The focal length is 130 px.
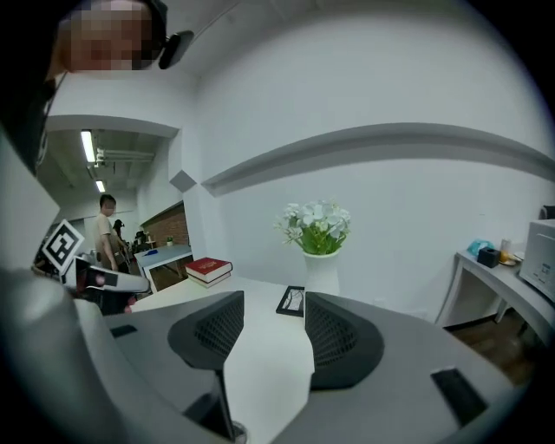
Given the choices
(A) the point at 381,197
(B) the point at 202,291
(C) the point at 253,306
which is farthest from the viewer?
(A) the point at 381,197

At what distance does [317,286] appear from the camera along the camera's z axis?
0.856 feet

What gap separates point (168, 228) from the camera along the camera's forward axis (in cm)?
229.1

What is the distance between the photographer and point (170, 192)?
172.8 cm

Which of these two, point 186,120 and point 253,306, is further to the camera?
point 186,120

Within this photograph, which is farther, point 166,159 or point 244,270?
point 166,159

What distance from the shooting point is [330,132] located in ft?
1.916

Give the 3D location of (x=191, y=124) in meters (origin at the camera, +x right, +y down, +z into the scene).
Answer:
(-0.908, -1.125, 1.056)

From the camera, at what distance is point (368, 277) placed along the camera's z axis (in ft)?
2.418

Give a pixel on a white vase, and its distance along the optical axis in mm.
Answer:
(321, 270), 254 mm

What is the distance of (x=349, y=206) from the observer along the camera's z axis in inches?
28.93

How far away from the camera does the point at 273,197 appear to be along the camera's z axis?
981 millimetres

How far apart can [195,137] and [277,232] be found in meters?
1.340

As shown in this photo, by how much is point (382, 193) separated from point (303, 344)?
0.824 m

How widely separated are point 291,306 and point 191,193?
1.451m

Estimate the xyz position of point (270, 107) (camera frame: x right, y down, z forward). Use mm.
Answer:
(-28, -830, 710)

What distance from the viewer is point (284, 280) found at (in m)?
1.069

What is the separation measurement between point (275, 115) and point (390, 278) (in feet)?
4.304
